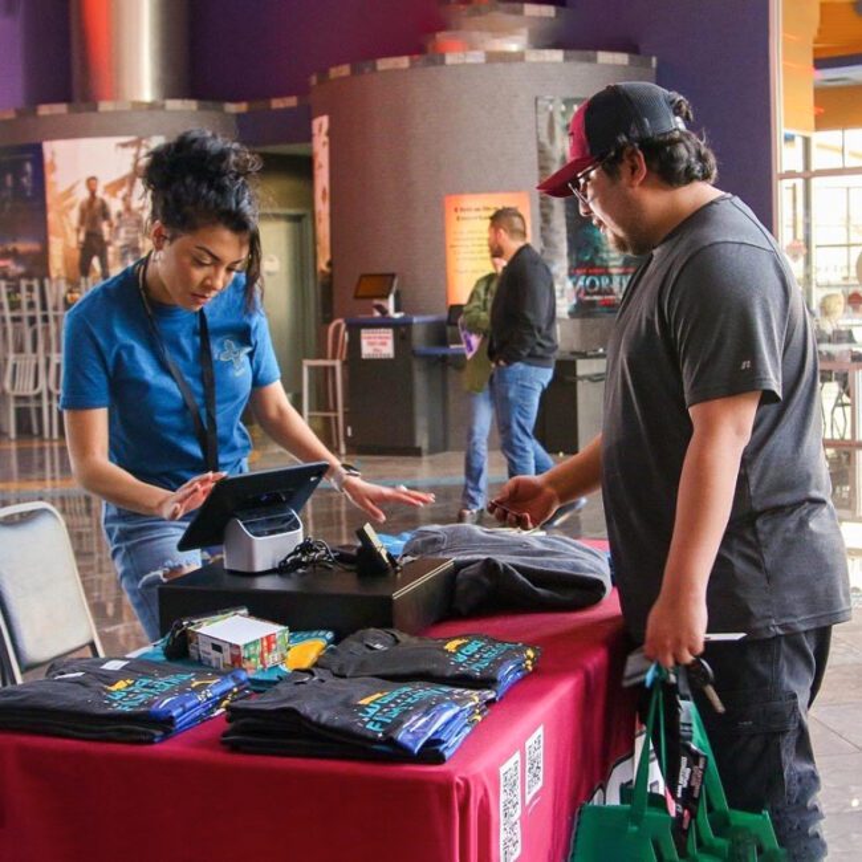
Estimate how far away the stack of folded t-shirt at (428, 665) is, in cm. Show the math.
Edges: (329, 647), (532, 672)
Real size ≈ 30.3 cm
Size in pixels = √((532 - 329)² + (672 - 647)²) = 205 px
Focal length ≈ 1460 px
Distance = focal length × real size / size in pixels = 1460 × 30.3 / 205 = 215.8 cm
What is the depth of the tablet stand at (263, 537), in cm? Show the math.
Edges: (223, 540), (304, 540)
Real size ≈ 14.0 cm
Size in pixels = 304 - 223 = 81 px
Distance = focal length × real size / size in pixels = 1460 × 14.0 / 81 = 252.3 cm
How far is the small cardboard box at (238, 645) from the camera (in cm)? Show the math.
Edges: (187, 638), (288, 645)
Real size ≈ 15.4 cm
Size in pixels = √((288 - 187)² + (645 - 638)²) = 101 px
Distance = focal length × real size / size in pixels = 1460 × 15.4 / 101 = 222.6 cm
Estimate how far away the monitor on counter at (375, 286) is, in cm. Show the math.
Edges: (355, 286), (396, 286)
Real size ≈ 33.5 cm
Size in pixels = 396 - 355 = 41 px
Distance = focal length × real size / size in pixels = 1460 × 33.5 / 41 = 1192.9 cm
